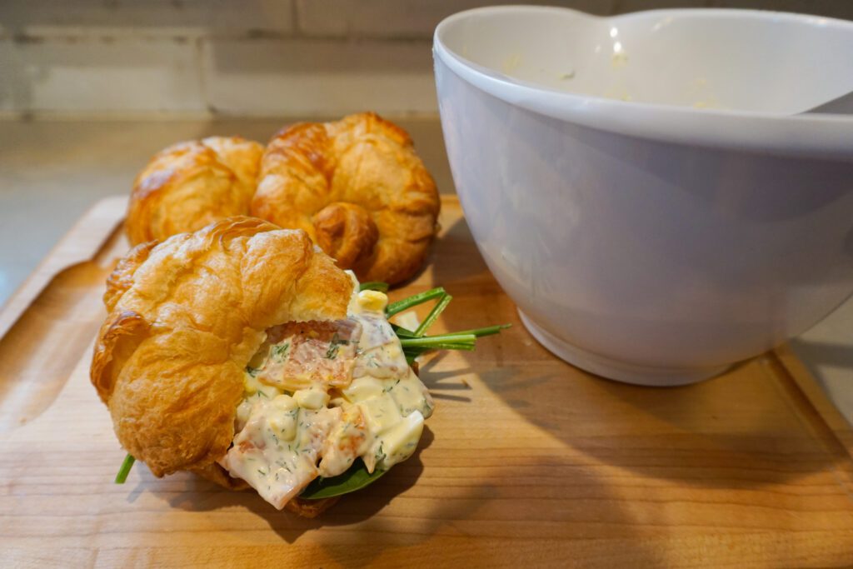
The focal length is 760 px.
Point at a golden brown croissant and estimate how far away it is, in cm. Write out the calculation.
Pixel: (254, 364)
Edge pixels: (106, 297), (418, 438)
Size in pixels = sqrt((418 - 106)^2 + (438 - 297)^2) = 342 px
Actual size: about 12.0 cm
Depth = focal length * actual size / size in pixels = 760 * 12.0 / 342 = 26.7 cm
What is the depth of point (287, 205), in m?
0.368
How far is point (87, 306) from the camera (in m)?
0.368
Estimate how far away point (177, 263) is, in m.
0.269
